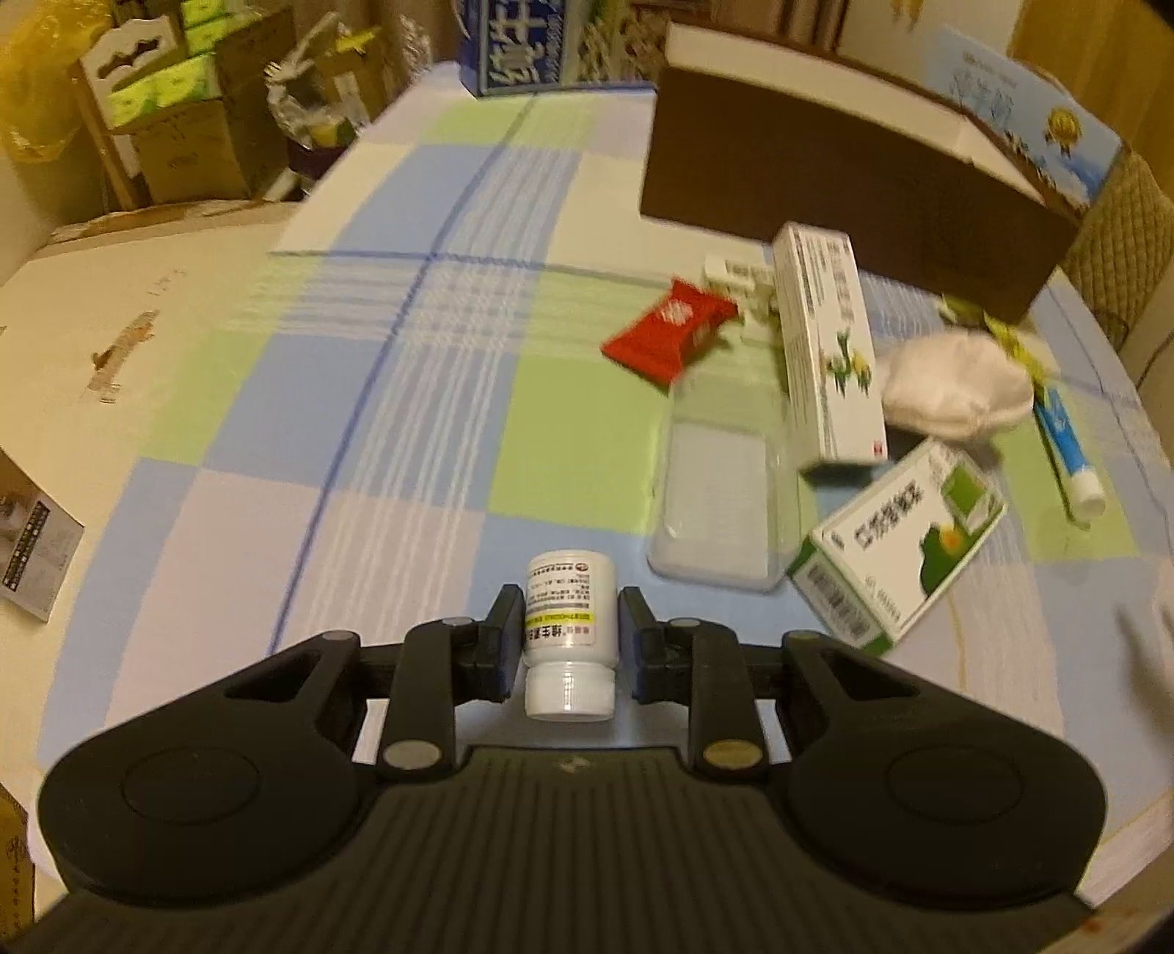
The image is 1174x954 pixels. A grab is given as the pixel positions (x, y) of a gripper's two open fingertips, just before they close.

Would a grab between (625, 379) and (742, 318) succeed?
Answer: No

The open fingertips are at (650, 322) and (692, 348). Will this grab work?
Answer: No

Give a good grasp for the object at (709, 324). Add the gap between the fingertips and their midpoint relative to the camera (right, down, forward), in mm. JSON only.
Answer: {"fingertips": [[631, 310], [712, 363]], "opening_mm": 54, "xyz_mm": [51, -69, 281]}

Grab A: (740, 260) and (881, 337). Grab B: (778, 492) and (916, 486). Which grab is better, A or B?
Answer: A

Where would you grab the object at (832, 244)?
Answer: [[750, 338], [882, 349]]

